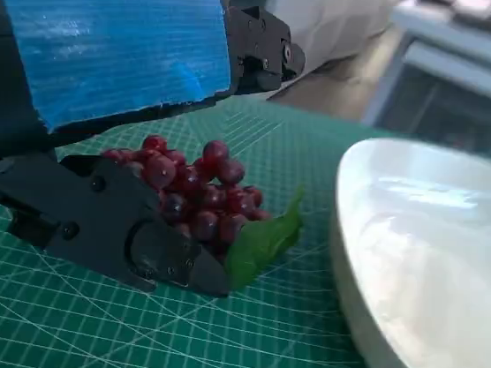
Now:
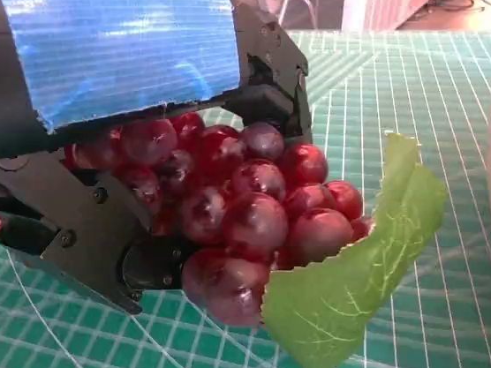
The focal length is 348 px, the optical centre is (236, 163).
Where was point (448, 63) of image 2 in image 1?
[321, 139]
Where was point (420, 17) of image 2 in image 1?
[313, 78]
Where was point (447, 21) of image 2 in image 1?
[332, 86]
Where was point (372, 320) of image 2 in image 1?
[265, 284]
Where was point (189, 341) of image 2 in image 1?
[163, 292]
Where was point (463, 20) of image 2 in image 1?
[343, 89]
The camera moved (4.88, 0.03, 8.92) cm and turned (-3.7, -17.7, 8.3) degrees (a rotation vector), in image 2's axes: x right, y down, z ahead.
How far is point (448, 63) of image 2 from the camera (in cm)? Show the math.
In image 1: (321, 139)
Lens distortion: small
With the camera's turn undone = (321, 139) rotated by (3.7, 17.7, -8.3) degrees = (442, 89)
Parallax in y = 89 - 63 = 26 px
Pixels from centre = 89 - 163 = -74 px
Depth = (focal length * move down - pixels from centre * move ahead) / parallax = (348 * 0.03 - (-74) * 8.92) / 26 = (10.44 - (-660.08)) / 26 = 670.52 / 26 = 25.8 cm
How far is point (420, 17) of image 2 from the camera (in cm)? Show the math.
In image 1: (313, 78)
Lens distortion: small
With the camera's turn undone = (313, 78) rotated by (3.7, 17.7, -8.3) degrees = (423, 21)
Parallax in y = 21 - 17 = 4 px, too small to triangulate
Estimated depth ~ 241.1 cm
